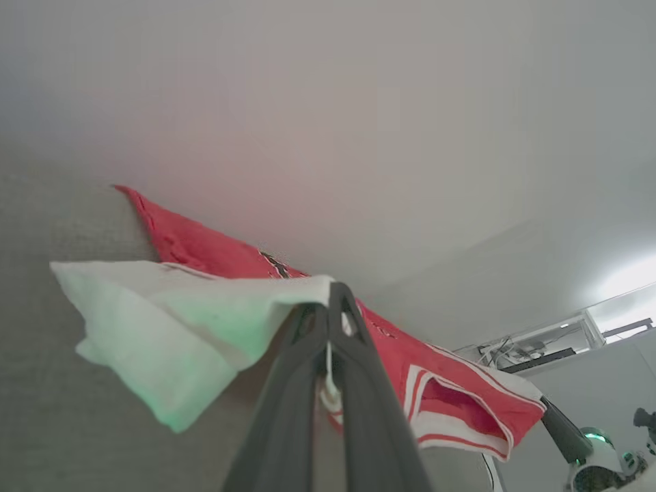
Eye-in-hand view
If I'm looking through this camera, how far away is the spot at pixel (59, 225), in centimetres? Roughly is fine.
20 cm.
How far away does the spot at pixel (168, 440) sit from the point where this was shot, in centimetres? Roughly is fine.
19 cm.
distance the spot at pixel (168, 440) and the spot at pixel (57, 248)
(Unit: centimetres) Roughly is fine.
13 cm.
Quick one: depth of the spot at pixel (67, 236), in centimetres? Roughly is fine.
20 cm.
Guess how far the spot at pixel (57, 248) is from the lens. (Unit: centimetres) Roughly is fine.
19 cm.
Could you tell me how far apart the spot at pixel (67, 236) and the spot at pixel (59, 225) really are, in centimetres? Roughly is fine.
1 cm.
